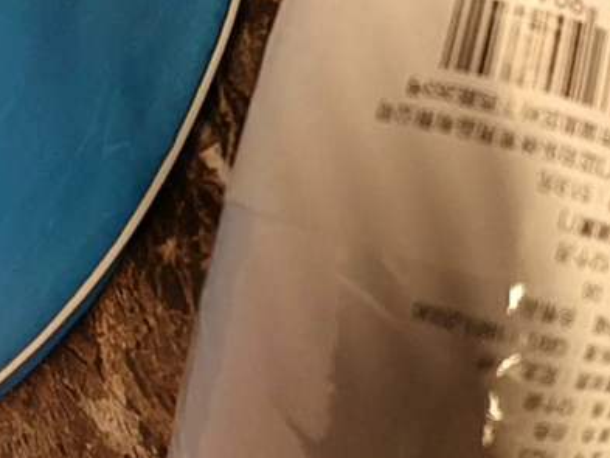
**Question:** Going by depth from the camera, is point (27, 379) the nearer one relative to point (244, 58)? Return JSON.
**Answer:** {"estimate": false}

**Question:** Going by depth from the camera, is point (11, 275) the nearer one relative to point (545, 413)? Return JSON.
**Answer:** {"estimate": false}

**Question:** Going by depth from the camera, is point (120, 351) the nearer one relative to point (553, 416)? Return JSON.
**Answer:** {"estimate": false}

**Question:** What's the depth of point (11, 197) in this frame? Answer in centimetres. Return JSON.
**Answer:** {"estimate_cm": 12.5}

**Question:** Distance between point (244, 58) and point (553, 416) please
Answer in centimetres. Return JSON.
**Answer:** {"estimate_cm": 10.0}

